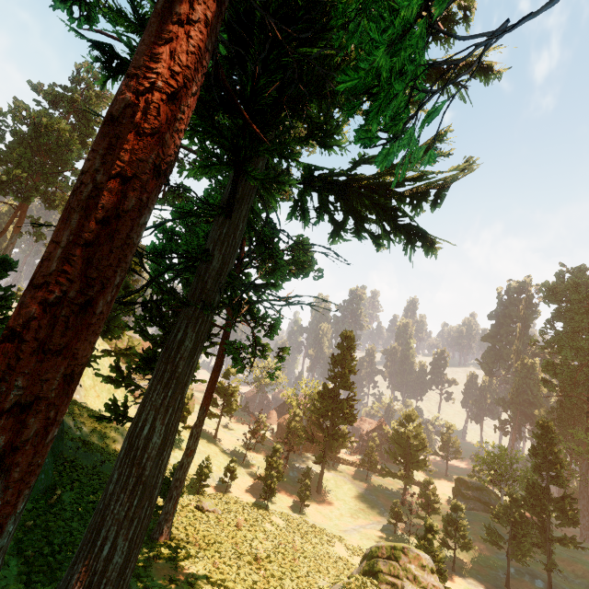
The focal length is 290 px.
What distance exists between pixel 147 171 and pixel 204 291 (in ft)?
33.9

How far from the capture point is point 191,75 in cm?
205

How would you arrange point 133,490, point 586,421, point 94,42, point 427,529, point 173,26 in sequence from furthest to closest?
point 586,421, point 427,529, point 94,42, point 133,490, point 173,26

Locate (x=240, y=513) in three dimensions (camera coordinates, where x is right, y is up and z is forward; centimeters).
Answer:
(-497, -2019, 2720)

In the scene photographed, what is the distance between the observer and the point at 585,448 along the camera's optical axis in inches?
1800

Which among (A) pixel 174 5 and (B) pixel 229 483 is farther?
(B) pixel 229 483

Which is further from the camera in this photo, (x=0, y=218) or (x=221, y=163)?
(x=0, y=218)

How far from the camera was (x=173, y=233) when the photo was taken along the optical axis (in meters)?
18.0

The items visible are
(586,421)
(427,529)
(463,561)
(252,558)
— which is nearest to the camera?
(252,558)

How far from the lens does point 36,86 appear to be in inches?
1795

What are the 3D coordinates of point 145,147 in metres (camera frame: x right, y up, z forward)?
(-0.95, 0.94, 1.88)

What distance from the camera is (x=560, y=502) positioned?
29422mm

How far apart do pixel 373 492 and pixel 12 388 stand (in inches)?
2253

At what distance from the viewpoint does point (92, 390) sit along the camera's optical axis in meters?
38.4

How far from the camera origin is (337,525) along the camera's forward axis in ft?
117

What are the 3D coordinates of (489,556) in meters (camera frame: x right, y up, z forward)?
(21.98, -29.56, 33.25)

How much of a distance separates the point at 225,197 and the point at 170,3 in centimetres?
1163

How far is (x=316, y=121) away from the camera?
967 centimetres

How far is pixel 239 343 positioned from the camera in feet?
52.5

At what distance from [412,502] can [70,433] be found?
3514cm

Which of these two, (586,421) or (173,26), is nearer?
(173,26)

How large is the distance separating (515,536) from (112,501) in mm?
38828

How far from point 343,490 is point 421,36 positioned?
2185 inches
